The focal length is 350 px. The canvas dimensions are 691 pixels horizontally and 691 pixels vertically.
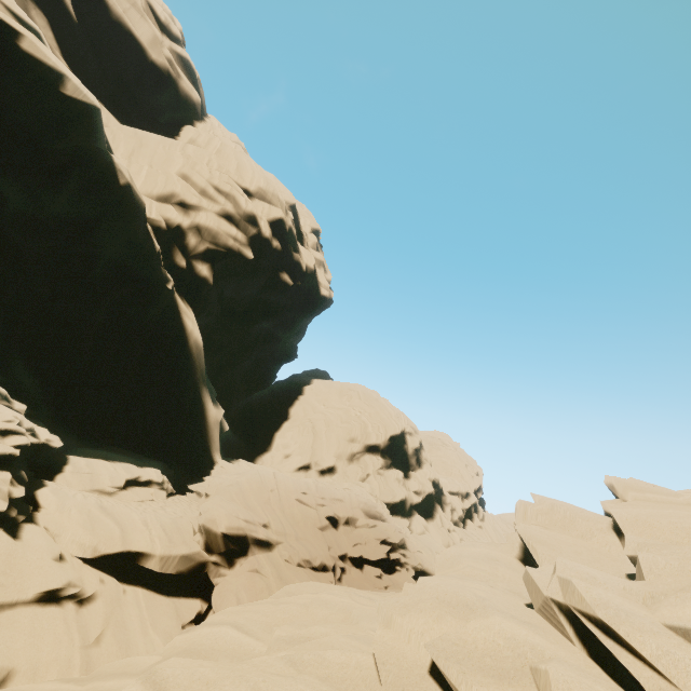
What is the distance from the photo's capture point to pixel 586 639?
9.50 feet

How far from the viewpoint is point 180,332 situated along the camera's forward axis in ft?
68.9

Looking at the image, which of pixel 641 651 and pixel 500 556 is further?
pixel 500 556

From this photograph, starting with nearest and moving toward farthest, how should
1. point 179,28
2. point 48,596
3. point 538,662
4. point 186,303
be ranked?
point 538,662, point 48,596, point 186,303, point 179,28

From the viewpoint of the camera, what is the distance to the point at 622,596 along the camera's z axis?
10.2 ft

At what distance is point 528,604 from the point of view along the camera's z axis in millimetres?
4113

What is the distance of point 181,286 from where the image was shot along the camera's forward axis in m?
22.9

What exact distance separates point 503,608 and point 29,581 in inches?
413

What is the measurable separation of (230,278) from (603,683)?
97.0 ft

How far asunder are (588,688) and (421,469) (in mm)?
37049

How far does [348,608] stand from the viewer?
5660mm

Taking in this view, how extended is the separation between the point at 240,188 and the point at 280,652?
32.0 metres

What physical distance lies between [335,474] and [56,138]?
1015 inches

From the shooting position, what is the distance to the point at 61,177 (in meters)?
14.7

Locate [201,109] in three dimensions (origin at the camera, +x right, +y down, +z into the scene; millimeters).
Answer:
(-16557, -27099, 39688)

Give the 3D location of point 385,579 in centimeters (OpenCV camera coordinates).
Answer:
(222, 1284, 1898)

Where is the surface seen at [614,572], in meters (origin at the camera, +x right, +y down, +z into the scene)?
(3.41, 2.87, 4.37)

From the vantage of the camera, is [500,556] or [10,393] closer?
[500,556]

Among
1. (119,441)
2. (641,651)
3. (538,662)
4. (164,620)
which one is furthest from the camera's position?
(119,441)

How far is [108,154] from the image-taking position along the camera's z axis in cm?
1593

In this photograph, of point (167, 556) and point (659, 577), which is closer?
point (659, 577)

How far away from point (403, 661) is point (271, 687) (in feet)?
3.85

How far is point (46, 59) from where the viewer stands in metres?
13.6
